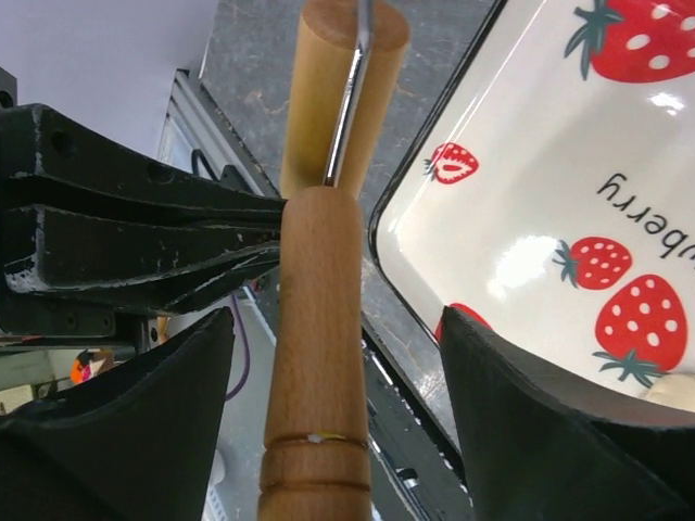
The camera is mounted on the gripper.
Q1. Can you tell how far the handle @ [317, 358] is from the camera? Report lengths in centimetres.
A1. I'd estimate 12.7cm.

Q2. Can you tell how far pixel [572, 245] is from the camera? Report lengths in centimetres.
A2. I'd estimate 29.0cm.

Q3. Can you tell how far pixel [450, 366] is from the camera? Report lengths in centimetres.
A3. I'd estimate 13.3cm.

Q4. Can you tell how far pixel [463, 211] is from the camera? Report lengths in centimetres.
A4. I'd estimate 34.6cm.

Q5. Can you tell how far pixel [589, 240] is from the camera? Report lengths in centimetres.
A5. I'd estimate 28.3cm.

